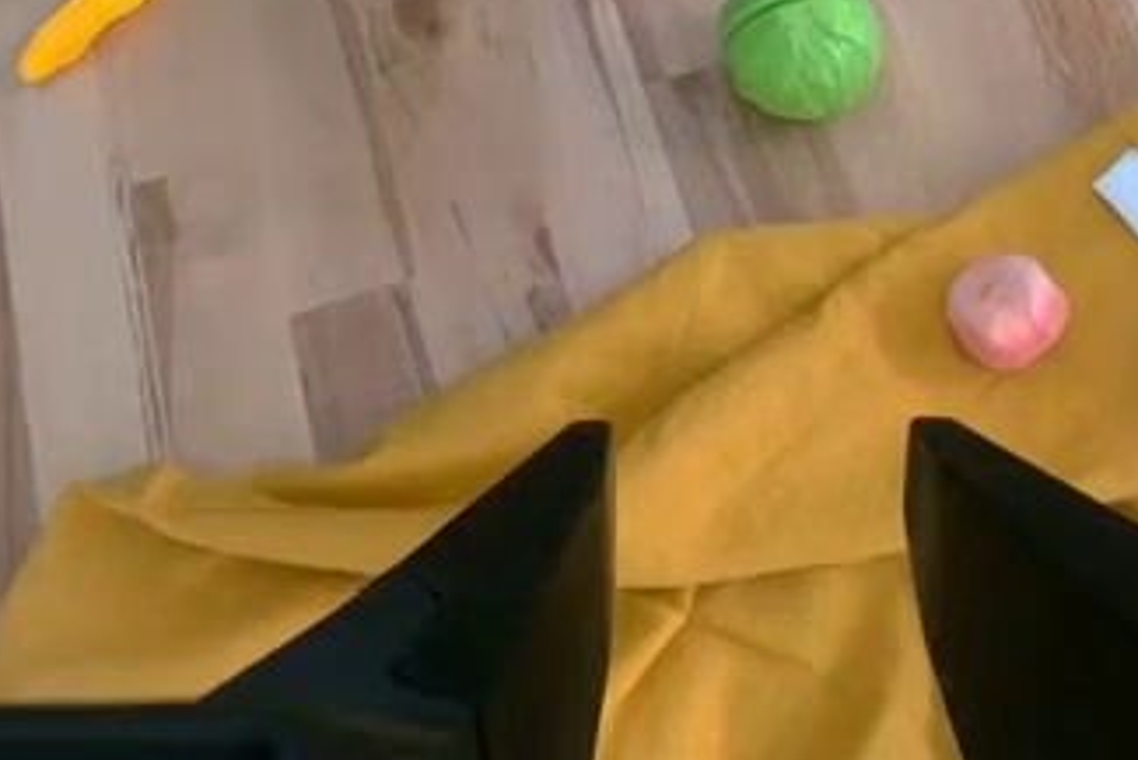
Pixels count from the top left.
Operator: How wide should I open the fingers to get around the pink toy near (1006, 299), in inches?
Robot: 1.2 in
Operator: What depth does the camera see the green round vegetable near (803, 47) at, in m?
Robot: 0.345 m
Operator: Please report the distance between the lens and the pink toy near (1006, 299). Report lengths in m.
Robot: 0.315 m
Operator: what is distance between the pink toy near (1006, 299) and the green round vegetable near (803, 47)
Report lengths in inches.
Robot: 3.8 in
